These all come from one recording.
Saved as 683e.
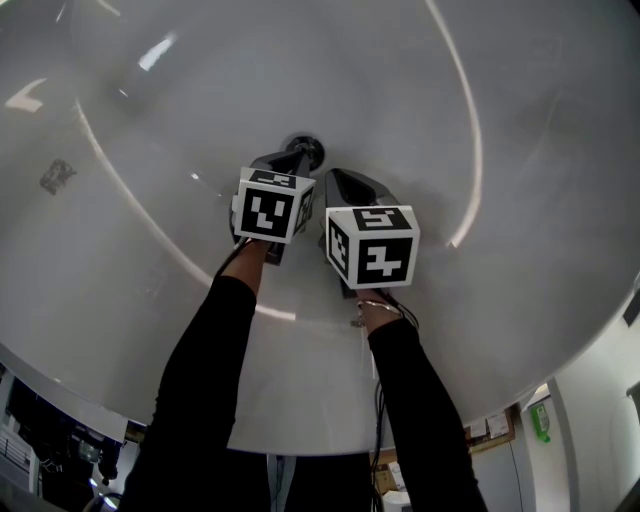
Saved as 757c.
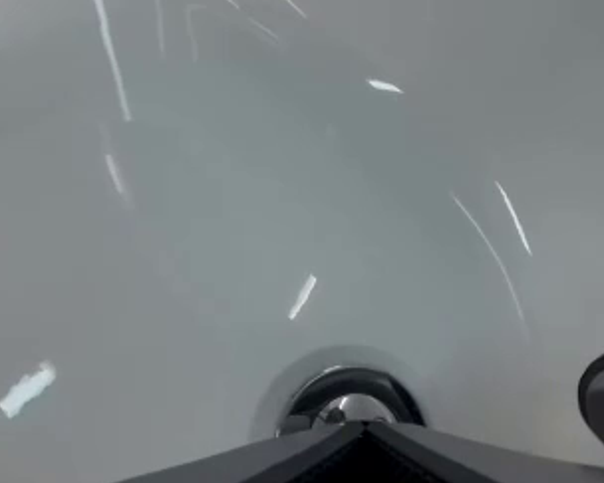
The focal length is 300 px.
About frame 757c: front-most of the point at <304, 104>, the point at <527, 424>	the point at <527, 424>
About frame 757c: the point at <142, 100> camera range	16.6 cm
